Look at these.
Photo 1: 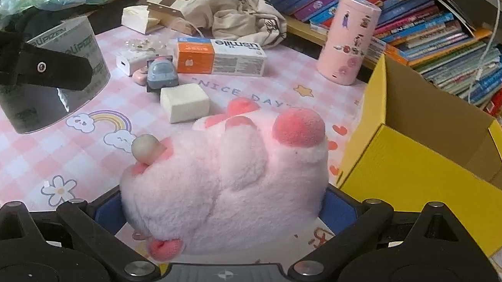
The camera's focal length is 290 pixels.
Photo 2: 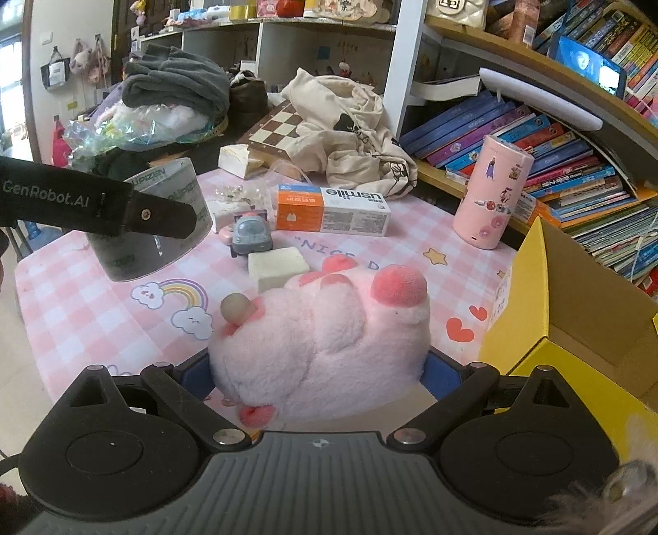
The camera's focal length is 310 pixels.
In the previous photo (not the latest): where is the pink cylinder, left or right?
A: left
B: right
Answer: B: right
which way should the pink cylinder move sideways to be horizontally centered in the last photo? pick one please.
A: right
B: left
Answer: B: left
